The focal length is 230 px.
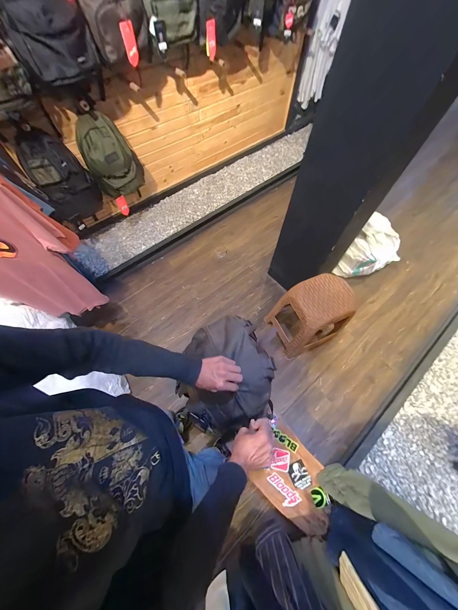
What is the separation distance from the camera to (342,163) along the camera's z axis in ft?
3.157

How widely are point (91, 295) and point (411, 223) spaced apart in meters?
2.461

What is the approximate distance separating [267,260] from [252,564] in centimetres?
152.6

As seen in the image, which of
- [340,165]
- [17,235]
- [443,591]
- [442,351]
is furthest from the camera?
[442,351]

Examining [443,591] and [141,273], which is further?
[141,273]

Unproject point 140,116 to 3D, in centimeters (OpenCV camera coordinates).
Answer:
(-53.3, -113.3, 135.7)

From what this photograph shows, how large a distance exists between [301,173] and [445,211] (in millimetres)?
1896

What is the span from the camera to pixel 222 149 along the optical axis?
189.3 cm

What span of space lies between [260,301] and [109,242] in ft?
4.185

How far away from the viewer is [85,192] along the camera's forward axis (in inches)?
49.12

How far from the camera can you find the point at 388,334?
150.5 centimetres

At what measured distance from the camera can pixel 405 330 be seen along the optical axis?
150.2 centimetres

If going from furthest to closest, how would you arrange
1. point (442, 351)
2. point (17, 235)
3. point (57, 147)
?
point (442, 351), point (57, 147), point (17, 235)

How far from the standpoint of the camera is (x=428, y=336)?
148.4 centimetres

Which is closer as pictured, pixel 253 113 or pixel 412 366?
pixel 412 366

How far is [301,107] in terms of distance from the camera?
2.016 metres

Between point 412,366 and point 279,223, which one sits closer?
point 412,366

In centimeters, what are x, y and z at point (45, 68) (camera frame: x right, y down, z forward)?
(-86.7, -112.2, 106.9)

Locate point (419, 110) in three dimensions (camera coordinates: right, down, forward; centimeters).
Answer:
(64.7, -66.4, 76.8)

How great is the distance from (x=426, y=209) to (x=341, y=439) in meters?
2.116

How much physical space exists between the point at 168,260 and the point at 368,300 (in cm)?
147.7

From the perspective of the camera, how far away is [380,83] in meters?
0.743

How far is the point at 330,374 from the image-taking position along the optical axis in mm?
1402
